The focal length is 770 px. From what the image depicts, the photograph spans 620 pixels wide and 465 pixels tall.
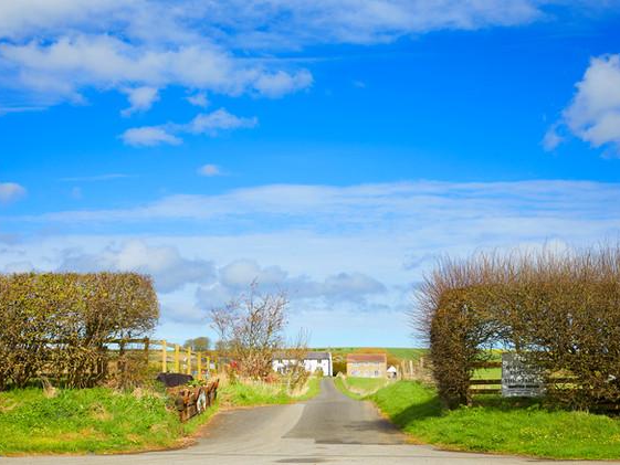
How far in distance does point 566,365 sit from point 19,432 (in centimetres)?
1265

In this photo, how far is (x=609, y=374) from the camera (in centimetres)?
1809

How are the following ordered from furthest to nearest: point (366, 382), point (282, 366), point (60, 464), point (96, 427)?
1. point (366, 382)
2. point (282, 366)
3. point (96, 427)
4. point (60, 464)

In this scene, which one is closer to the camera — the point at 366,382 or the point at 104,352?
the point at 104,352

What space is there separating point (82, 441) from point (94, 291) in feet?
16.1

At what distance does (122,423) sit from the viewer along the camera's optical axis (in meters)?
18.0

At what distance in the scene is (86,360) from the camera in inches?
815

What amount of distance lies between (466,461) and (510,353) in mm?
4861

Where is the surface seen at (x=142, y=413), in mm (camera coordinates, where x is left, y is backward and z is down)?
(4098, -18771, 4421)

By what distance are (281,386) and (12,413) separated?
56.6 ft

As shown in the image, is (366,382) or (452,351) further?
(366,382)

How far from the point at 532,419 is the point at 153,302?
10670mm

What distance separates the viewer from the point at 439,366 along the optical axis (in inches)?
763

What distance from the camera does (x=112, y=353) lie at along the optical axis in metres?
21.2

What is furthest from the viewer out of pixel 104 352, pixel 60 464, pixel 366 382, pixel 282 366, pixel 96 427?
pixel 366 382

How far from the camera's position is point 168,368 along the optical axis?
26.8 metres

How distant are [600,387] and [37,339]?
558 inches

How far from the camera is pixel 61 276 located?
67.7 ft

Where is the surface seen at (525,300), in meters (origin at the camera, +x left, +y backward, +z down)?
(-5.10, -18.27, 1.62)

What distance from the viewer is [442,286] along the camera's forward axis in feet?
67.1

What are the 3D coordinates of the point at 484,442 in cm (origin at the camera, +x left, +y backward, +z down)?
(-385, -1701, 463)

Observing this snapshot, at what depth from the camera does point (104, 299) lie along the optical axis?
810 inches

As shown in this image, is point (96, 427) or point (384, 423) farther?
point (384, 423)
